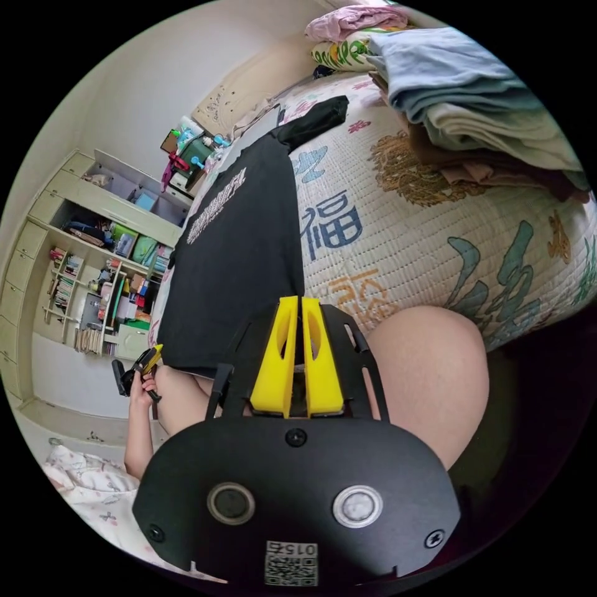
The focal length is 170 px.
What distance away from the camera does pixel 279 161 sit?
34.8 cm

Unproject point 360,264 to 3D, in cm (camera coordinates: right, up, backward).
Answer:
(7.3, 4.5, -19.6)

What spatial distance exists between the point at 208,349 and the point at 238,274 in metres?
0.154

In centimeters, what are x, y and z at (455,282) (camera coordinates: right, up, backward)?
(16.8, 2.1, -14.1)

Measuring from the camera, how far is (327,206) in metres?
0.242

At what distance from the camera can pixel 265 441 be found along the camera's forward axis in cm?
4.3

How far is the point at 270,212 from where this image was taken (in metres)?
0.298

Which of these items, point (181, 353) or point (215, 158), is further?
point (215, 158)

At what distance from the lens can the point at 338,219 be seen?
0.734 feet

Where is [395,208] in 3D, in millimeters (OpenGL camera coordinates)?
(118, 115, -177)

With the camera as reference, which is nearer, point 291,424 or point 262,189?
point 291,424

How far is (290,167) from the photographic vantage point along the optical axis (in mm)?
327

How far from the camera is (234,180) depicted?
19.99 inches

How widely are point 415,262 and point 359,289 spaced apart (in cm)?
7.1

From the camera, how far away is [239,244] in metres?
0.329

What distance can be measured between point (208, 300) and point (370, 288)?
1.055 feet

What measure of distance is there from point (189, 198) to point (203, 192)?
171.3 centimetres

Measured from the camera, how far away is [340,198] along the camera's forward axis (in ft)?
0.759

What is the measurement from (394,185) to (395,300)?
6.07 inches

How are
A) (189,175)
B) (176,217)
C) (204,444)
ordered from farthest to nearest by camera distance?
(176,217)
(189,175)
(204,444)

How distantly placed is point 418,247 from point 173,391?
0.760 meters

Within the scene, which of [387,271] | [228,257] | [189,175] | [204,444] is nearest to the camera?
[204,444]

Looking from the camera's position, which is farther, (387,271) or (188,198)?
(188,198)
